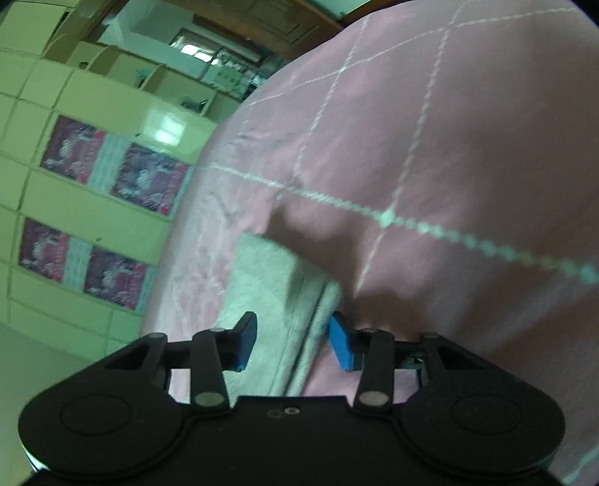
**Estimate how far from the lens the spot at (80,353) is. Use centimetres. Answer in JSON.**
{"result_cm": 166.5}

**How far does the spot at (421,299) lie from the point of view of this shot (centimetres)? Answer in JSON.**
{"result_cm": 12.4}

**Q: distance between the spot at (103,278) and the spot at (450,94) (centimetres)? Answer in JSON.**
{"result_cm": 214.7}

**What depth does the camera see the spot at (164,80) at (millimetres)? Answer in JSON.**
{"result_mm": 1732}

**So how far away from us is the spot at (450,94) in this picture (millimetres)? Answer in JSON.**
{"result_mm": 136}

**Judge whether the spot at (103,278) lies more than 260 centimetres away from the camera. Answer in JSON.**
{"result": false}

